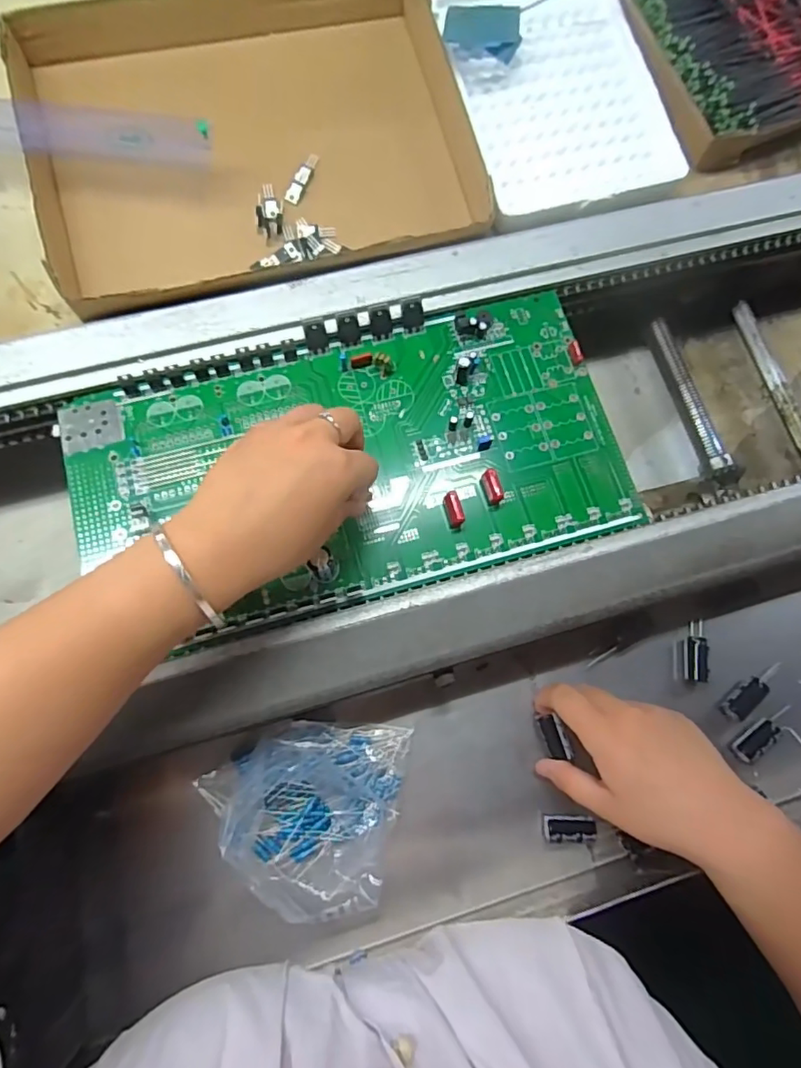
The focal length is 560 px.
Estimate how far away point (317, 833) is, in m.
0.335
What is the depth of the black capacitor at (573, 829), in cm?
35.8
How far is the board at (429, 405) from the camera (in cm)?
37.5
